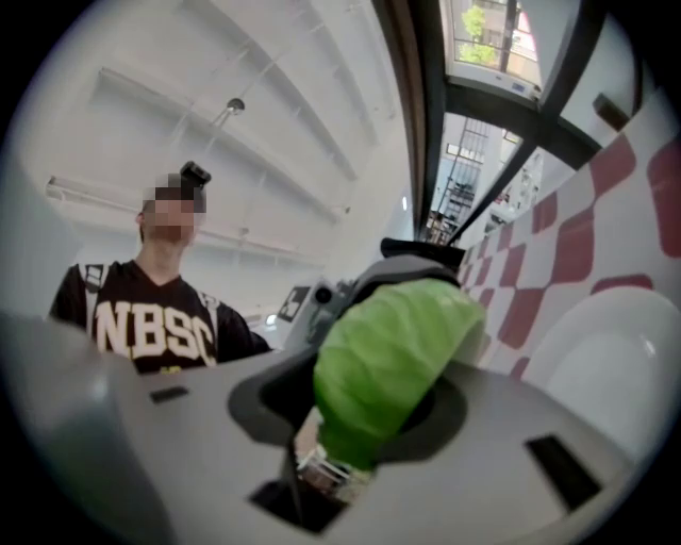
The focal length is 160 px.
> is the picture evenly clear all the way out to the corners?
no, it's a fisheye view with the corners fading to black.
> Identify whichever of the surface at (264, 225) and the cabbage located at (395, 363) lies farther from the camera. Answer in a sentence.
That would be the surface at (264, 225).
> How far does the surface at (355, 271) sit from the cabbage located at (395, 363) in centimetres? Answer in a sentence.
I get 466 centimetres.
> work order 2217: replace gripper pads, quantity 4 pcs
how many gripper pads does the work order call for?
it calls for 4 pcs.
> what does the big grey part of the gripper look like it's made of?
grey plastic, by the look of it
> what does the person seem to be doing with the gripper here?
they seem to be using it to grab or move a green, leafy-looking item.
